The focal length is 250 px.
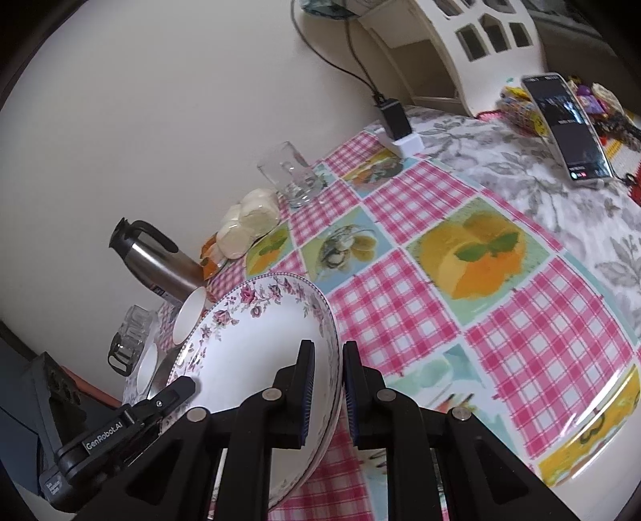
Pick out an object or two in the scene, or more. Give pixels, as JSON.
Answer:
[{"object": "phone", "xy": [569, 128]}]

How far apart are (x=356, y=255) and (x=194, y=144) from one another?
526mm

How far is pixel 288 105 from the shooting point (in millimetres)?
493

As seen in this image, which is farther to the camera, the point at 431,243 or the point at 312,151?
the point at 312,151

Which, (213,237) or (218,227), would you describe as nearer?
(213,237)

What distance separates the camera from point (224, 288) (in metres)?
0.47

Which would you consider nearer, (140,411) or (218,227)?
(140,411)

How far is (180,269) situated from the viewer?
50.8 cm

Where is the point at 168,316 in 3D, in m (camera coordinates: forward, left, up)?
(0.629, 0.470, -0.104)

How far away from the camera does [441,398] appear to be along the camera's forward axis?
0.16 meters

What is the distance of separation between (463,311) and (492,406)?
84 millimetres

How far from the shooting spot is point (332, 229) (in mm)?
358

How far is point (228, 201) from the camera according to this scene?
613 mm

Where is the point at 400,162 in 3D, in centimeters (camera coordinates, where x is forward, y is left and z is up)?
(35.8, -12.4, 19.8)

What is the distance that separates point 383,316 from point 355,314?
32 millimetres

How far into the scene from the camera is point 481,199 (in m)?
0.23

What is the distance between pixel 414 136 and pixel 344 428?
1.361 feet

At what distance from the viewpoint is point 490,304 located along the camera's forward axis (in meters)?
0.17
